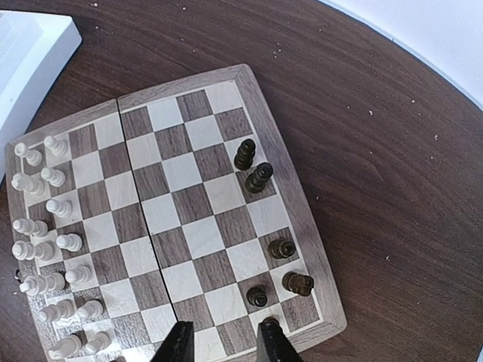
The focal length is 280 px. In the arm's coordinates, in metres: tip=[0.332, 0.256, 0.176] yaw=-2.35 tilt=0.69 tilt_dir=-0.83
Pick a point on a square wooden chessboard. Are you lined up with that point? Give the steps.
Square wooden chessboard: pixel (170, 224)
Where the gripper would land if lowered vertically: (217, 294)
Offset right in the image ≈ -0.040 m
Offset up in the image ≈ 0.060 m
Image right, in the arm's axes = (cos(yaw), sin(yaw)) = (cos(-2.35), sin(-2.35)) = (-0.703, -0.711)
Image up, in the arm's axes = (-sin(yaw), cos(yaw)) = (0.711, -0.703)
Move = offset right × image right + offset up × image up = -0.040 × (-0.703, -0.711) + 0.060 × (0.711, -0.703) = (0.071, -0.014) m
Goal = tip + move = (0.332, 0.256) + (0.071, -0.014) = (0.403, 0.242) m
Distance to move = √(0.071² + (-0.014)²) = 0.072 m
Lined up (within 0.02 m)? 0.072 ≥ 0.02, so no
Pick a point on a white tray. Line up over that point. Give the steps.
White tray: pixel (3, 84)
Where the gripper would land if lowered vertically: (217, 294)
Offset right in the image ≈ -0.288 m
Offset up in the image ≈ 0.239 m
Image right, in the arm's axes = (cos(yaw), sin(yaw)) = (cos(-2.35), sin(-2.35)) = (-0.703, -0.711)
Image up, in the arm's axes = (-sin(yaw), cos(yaw)) = (0.711, -0.703)
Move = offset right × image right + offset up × image up = -0.288 × (-0.703, -0.711) + 0.239 × (0.711, -0.703) = (0.372, 0.037) m
Goal = tip + move = (0.332, 0.256) + (0.372, 0.037) = (0.704, 0.293) m
Distance to move = √(0.372² + 0.037²) = 0.374 m
Lined up before the move (within 0.02 m)? 0.374 ≥ 0.02, so no
